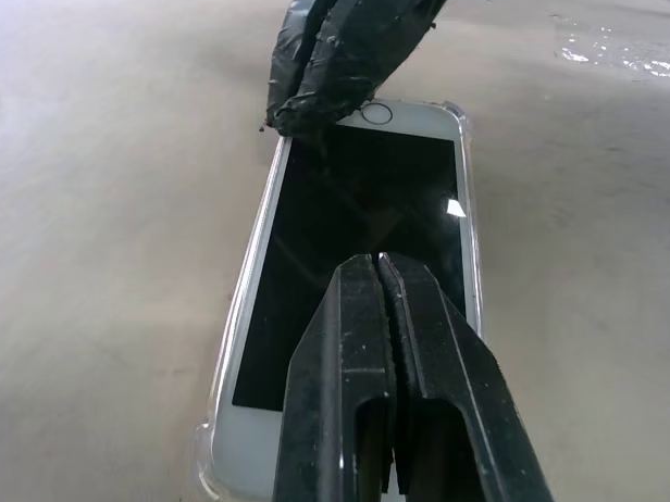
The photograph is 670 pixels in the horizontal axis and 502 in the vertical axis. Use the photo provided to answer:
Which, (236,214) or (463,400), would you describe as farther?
(236,214)

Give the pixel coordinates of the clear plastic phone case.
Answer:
(211,472)

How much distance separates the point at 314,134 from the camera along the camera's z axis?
0.14 meters

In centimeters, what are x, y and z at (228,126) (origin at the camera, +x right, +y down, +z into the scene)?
(-3.3, -3.9, 13.4)

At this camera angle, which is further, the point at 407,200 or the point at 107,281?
the point at 407,200

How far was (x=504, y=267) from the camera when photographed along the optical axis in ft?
0.36

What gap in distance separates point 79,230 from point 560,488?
12.0 centimetres

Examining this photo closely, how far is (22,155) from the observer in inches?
4.77

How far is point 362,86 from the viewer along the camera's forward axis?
107 mm

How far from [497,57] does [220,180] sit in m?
0.13

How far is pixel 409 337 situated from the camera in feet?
0.21

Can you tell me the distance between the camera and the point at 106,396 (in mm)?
83

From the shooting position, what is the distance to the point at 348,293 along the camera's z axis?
81 mm

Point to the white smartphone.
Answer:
[358, 224]

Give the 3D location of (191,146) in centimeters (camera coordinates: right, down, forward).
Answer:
(-4.3, -3.1, 12.8)

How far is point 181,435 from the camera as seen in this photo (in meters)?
0.08

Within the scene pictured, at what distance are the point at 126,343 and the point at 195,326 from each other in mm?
14

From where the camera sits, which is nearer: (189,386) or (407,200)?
(189,386)

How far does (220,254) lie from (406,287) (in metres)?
0.05
